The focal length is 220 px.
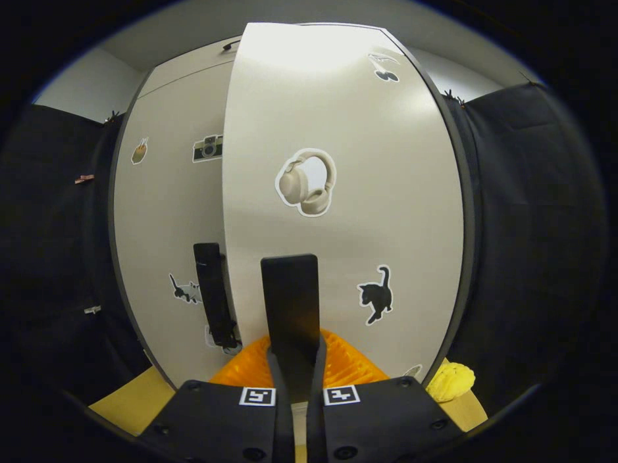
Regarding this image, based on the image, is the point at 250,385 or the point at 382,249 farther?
the point at 382,249

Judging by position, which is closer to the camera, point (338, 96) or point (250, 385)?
point (250, 385)

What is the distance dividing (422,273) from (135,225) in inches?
13.91

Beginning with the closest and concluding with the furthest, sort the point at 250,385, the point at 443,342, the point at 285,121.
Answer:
the point at 250,385 → the point at 285,121 → the point at 443,342

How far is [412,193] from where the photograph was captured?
15.2cm

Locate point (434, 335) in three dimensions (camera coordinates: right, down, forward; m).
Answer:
(0.143, 0.130, 0.179)

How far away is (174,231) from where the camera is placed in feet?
0.764

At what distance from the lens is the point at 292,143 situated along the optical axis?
0.131 meters

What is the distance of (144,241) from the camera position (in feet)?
0.748

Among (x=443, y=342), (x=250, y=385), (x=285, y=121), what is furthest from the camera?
(x=443, y=342)

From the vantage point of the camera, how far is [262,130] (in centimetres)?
12.7

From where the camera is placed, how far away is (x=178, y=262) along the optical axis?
237 mm

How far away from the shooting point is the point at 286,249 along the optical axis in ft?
0.439

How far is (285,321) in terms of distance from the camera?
0.326ft

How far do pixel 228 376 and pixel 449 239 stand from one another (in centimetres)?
20.8

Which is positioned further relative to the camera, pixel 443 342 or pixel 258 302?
pixel 443 342

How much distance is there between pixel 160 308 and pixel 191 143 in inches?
10.62

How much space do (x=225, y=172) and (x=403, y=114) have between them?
6.22 inches

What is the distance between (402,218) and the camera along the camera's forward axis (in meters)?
0.151

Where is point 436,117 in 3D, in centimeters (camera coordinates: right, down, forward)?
(13.0, -13.0, 15.4)

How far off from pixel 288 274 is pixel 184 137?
0.258 meters

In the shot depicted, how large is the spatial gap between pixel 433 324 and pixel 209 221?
0.945 ft

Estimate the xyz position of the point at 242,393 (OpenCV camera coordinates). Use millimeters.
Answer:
(-26, 76, 59)
